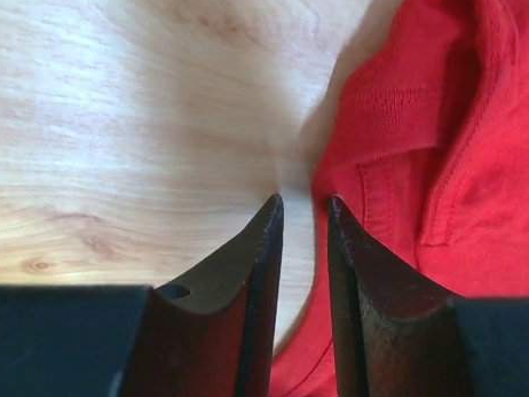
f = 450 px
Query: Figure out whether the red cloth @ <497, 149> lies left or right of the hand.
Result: right
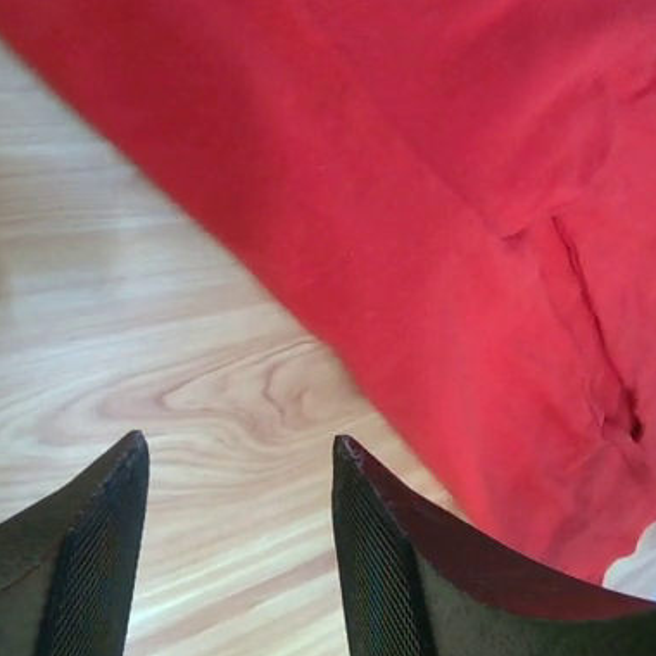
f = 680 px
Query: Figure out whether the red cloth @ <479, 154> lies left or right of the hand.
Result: right
